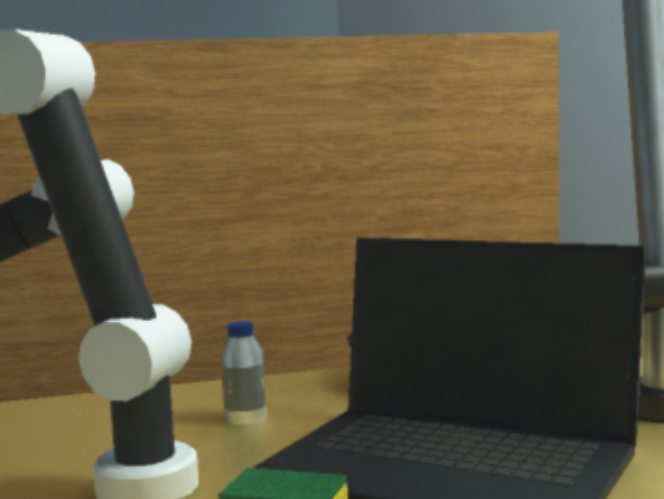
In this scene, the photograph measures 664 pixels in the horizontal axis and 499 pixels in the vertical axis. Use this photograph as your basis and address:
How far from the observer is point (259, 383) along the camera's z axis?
3.541 ft

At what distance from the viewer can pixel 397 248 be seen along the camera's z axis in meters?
1.054

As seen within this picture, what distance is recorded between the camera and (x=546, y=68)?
1.596 meters

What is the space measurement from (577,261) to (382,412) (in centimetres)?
27.8

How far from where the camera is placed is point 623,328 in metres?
0.926

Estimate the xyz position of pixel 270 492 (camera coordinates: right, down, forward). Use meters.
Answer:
(-0.052, 0.204, 0.784)

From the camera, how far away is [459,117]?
1.576 metres

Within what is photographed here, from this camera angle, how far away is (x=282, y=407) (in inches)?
44.66

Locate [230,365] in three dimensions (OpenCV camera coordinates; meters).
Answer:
(-0.116, 0.132, 1.069)

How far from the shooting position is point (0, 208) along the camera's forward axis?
96.7 centimetres

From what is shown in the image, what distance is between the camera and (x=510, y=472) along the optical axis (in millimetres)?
858

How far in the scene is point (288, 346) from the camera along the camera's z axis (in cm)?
156.5

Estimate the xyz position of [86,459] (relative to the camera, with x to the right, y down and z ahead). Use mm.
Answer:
(-257, 220, 986)
